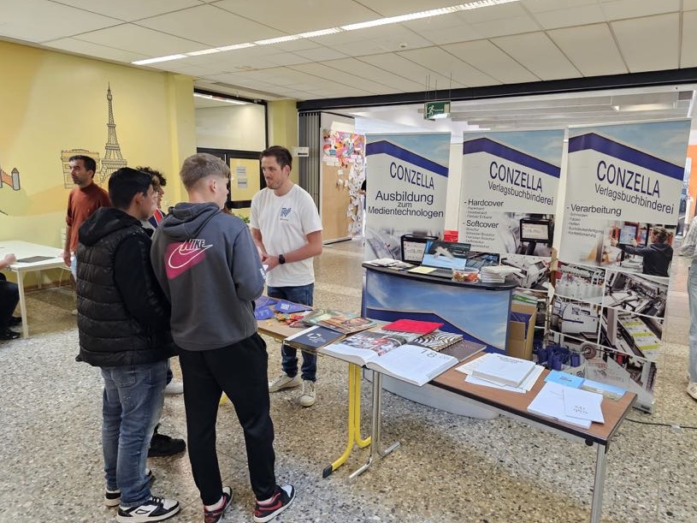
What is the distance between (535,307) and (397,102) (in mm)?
5764

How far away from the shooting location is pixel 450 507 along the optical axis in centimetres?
203

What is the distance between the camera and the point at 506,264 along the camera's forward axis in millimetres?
3354

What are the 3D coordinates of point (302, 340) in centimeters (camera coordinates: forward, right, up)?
(211, -22, -37)

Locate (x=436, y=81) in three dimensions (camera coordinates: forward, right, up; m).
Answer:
(6.66, 1.30, 2.66)

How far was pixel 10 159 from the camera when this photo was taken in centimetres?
532

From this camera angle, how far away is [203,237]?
1.60m

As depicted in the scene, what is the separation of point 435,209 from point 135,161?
499cm

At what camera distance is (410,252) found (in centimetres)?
356

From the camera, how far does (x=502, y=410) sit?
1.58m

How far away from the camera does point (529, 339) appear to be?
308cm

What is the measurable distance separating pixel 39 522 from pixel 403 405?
1.99 m

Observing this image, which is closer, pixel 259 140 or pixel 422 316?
pixel 422 316

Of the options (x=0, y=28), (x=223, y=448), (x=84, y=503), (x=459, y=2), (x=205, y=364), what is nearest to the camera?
(x=205, y=364)

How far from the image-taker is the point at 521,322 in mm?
3070

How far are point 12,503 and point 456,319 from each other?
8.22 ft

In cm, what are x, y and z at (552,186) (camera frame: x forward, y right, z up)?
(310, 141, 52)

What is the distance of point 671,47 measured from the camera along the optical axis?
15.0ft

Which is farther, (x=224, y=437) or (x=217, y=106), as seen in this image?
(x=217, y=106)

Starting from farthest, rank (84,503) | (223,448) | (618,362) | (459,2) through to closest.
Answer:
1. (459,2)
2. (618,362)
3. (223,448)
4. (84,503)

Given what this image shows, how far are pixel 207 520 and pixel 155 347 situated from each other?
757 millimetres

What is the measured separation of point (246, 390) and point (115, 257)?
2.34 ft
